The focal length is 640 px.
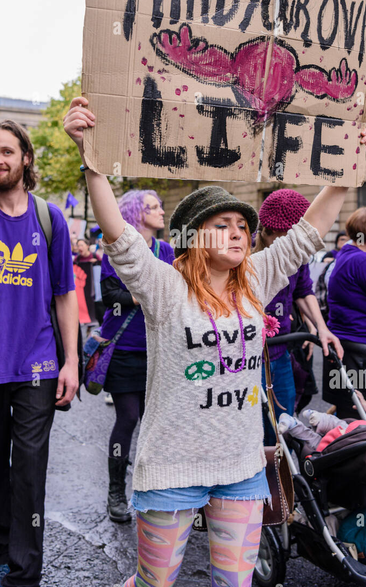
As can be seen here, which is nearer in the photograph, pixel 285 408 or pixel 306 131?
pixel 306 131

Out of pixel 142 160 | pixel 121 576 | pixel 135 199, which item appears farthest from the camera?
pixel 135 199

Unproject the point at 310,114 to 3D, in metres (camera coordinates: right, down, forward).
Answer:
(0.49, -0.69, 2.43)

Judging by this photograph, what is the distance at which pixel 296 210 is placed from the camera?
12.0 ft

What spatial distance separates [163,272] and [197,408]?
0.49m

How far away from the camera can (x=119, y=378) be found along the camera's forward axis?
13.3ft

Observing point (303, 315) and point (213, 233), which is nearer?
point (213, 233)

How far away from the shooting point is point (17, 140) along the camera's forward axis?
287 centimetres

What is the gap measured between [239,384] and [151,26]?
127 cm

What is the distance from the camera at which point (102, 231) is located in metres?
2.16

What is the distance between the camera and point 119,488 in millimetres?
4145

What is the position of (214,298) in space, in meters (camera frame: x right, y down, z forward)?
(0.11, 0.02, 2.30)

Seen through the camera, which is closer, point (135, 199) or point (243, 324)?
point (243, 324)

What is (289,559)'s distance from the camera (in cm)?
358

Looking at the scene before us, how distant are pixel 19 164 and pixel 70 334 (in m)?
0.82

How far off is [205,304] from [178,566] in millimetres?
936

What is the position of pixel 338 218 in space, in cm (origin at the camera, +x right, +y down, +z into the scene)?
(554, -266, 2254)

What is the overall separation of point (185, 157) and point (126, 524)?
2.65 meters

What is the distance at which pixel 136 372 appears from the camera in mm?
4038

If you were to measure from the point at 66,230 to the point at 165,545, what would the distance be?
1.50 meters

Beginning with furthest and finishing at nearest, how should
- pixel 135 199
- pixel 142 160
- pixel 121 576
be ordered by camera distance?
pixel 135 199 → pixel 121 576 → pixel 142 160

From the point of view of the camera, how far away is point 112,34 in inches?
81.3

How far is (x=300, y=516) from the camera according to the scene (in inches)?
120
